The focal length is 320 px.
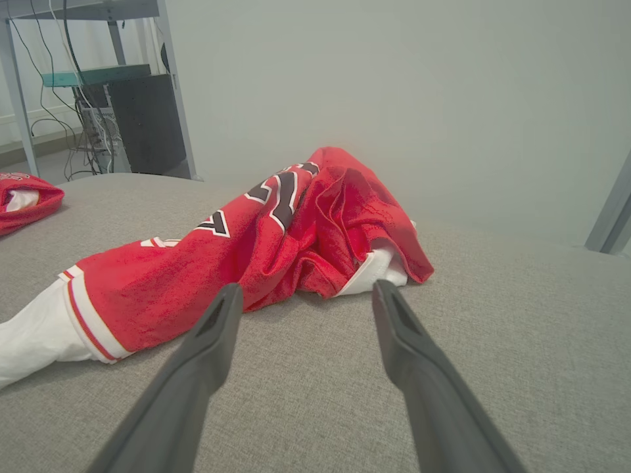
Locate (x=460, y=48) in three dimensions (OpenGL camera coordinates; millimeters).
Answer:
(250, 325, -593)

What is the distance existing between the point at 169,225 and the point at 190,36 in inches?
25.09

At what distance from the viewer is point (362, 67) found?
0.671 metres

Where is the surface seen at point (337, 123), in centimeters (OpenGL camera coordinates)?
(4.7, 24.6, -74.0)

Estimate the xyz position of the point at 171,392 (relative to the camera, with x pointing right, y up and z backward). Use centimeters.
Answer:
(-3.1, -3.3, -6.5)

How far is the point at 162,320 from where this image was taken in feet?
0.694

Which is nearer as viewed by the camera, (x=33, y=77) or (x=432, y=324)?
(x=432, y=324)

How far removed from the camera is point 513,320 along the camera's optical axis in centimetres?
25.0

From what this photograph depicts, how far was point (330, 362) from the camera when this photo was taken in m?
0.211

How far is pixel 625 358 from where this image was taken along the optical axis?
0.220 metres

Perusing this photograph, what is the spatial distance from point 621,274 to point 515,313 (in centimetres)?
15.7

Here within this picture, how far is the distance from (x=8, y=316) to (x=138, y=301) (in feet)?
0.489

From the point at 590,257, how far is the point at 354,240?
272 mm

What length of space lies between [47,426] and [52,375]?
0.038 metres

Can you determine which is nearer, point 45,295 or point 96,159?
point 45,295

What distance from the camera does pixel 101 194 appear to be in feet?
1.601

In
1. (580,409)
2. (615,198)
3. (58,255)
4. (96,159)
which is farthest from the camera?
(96,159)

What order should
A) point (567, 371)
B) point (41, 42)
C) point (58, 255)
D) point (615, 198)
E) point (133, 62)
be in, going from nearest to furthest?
1. point (567, 371)
2. point (58, 255)
3. point (615, 198)
4. point (41, 42)
5. point (133, 62)

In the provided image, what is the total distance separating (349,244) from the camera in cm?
26.7

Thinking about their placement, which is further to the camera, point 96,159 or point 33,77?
point 33,77

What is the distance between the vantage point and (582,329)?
24.5cm

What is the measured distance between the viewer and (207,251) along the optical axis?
220 mm

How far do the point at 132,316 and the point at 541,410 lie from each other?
0.258 meters
